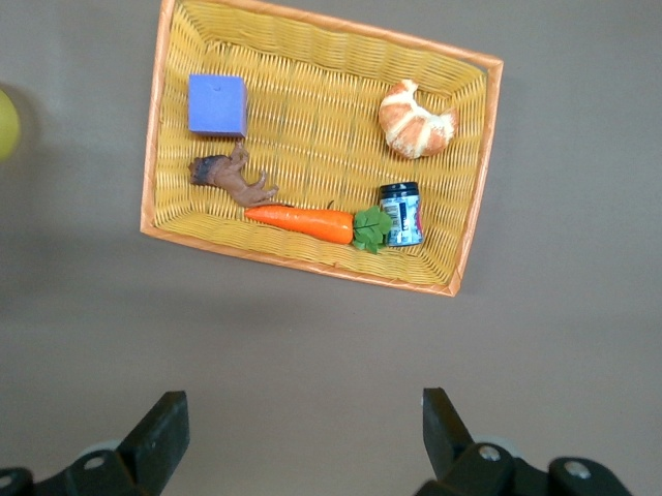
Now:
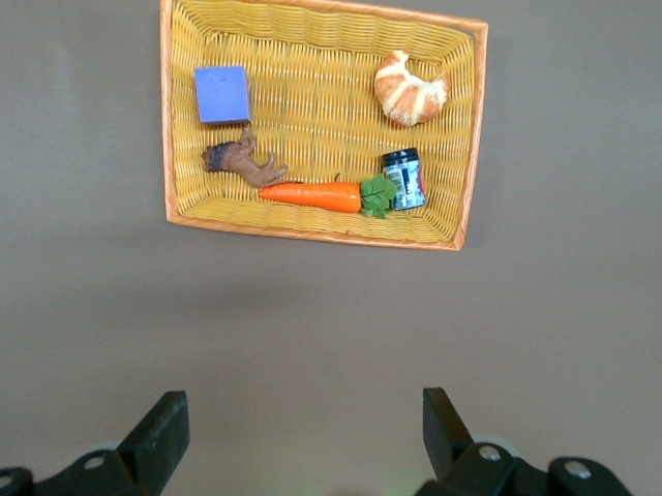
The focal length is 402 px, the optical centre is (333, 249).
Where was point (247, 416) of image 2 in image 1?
[205, 456]
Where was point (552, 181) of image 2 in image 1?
[558, 232]
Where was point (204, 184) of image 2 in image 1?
[187, 197]
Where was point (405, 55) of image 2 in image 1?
[414, 85]
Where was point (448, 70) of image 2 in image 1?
[457, 105]
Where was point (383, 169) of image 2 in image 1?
[380, 202]
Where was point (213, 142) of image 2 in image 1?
[203, 153]
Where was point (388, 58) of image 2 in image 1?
[396, 86]
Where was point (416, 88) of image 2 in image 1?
[422, 120]
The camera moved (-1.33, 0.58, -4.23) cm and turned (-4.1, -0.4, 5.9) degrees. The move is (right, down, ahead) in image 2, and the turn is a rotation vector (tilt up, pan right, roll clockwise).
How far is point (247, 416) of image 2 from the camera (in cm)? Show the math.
Same point in image 1: (205, 456)
Lens distortion: small
Corrected for the turn = (205, 456) rotated by (4.1, 0.4, -5.9) degrees = (232, 432)
Disparity in y = 432 - 416 = 16 px
Pixels from centre = 432 - 249 = 183 px
Depth = (focal length * move down - pixels from centre * move ahead) / disparity = (402 * 0.58 - 183 * (-4.23)) / 16 = (233.16 - (-774.09)) / 16 = 1007.25 / 16 = 63.0 cm
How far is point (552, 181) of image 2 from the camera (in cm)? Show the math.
Same point in image 1: (558, 232)
Lens distortion: small
Corrected for the turn = (558, 232) rotated by (4.1, 0.4, -5.9) degrees = (559, 179)
Disparity in x = 559 - 552 = 7 px, too small to triangulate
Depth ≈ 58.5 cm
